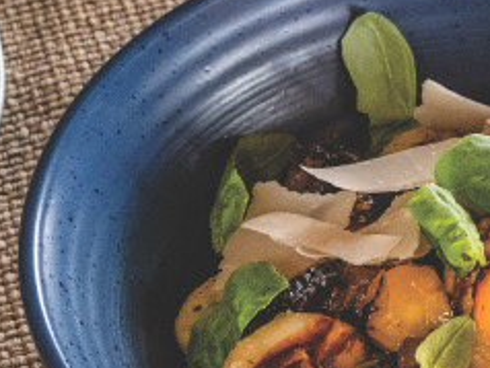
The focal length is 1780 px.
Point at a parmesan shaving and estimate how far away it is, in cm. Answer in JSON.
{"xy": [386, 169], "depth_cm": 46.6}
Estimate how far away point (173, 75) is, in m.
0.470
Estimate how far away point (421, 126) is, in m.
0.495
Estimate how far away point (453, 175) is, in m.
0.449
